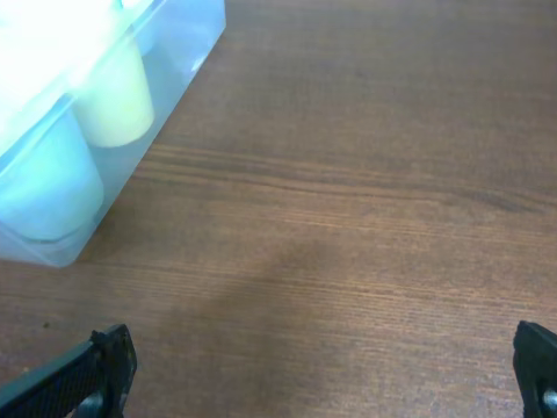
how far up or down should you move the gripper, in its own frame, to line up on the container at x=67, y=87? Use inches. 1.9 inches up
Question for the scene: gripper goes 2.6 inches ahead in its facing direction — is the container at x=67, y=87 still beyond it? yes
Should the jaws be shifted right to match up with the container at x=67, y=87? no
